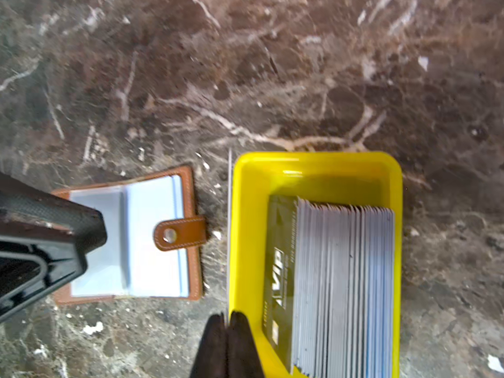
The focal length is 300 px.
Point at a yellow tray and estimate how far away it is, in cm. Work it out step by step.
Position in the image: (360, 173)
Opposite edges: (229, 281), (400, 285)
Apparent size = √((400 - 229)² + (285 - 281)²) = 171 px
True size ≈ 9.9 cm
Depth = focal length × true size / apparent size = 300 × 9.9 / 171 = 17.4 cm
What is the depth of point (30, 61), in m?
0.443
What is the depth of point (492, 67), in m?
0.169
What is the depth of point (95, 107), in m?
0.352
